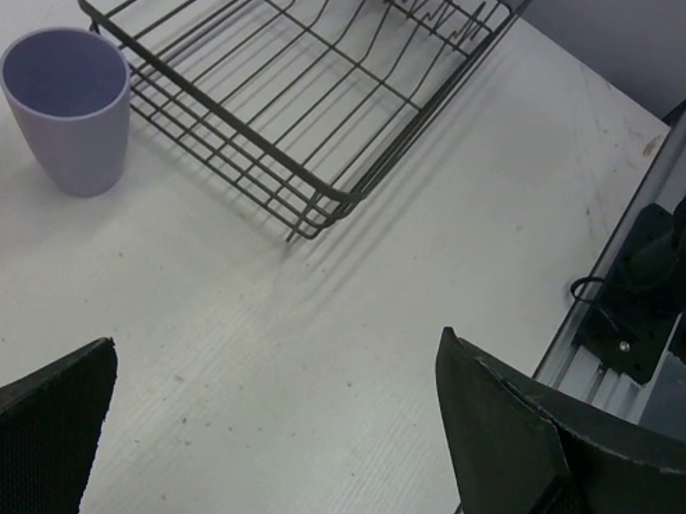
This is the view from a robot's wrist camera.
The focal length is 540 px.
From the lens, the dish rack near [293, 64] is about 52.8 cm away.
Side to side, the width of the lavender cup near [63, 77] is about 7.4 cm.
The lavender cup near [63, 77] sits 37.8 cm from the camera.
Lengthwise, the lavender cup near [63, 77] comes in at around 11.4 cm.
